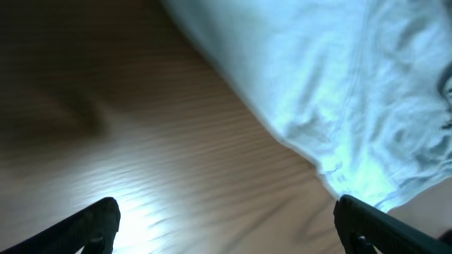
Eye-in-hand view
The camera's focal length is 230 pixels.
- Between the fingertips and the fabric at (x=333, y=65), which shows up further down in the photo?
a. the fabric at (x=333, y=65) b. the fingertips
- b
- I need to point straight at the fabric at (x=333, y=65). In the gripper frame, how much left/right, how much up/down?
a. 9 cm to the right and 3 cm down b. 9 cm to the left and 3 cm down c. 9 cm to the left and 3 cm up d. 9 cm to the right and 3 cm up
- d
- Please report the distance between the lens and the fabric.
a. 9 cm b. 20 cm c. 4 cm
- b
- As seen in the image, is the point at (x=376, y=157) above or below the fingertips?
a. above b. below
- a
